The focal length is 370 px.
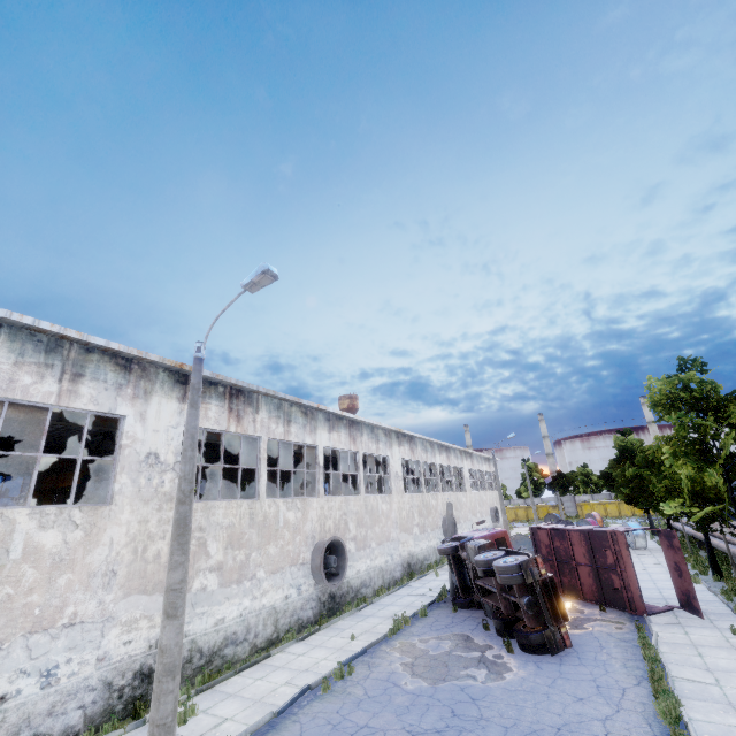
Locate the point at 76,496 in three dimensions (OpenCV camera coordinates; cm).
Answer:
(-1401, 616, 1769)

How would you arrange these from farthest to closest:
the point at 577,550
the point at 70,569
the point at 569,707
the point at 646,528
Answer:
the point at 577,550
the point at 646,528
the point at 70,569
the point at 569,707

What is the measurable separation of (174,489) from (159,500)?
58cm

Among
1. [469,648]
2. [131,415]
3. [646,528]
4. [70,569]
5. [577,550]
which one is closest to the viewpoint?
[70,569]

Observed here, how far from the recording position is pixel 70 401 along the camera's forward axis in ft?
33.9

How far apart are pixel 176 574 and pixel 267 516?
27.7 feet

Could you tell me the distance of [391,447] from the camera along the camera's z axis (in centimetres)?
2695

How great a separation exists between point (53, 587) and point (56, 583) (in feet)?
0.29

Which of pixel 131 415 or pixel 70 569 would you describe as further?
pixel 131 415

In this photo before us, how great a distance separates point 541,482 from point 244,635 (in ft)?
235

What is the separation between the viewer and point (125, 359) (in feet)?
39.1

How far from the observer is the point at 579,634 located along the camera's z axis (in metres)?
13.3

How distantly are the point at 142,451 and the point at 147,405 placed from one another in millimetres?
1502

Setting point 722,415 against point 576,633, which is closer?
point 576,633

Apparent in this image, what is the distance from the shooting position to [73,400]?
10391 mm

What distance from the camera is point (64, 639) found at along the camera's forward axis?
9.09 m

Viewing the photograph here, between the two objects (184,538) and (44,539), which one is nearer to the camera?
(184,538)

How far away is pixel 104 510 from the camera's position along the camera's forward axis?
34.2 feet

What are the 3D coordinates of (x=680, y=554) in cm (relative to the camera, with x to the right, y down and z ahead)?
(1229, 736, 1448)

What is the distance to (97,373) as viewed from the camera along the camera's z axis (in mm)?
11094

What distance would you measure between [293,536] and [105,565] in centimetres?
776

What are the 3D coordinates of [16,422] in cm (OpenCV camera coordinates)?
(-1811, 282, 1897)

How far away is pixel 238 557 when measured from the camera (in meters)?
13.8
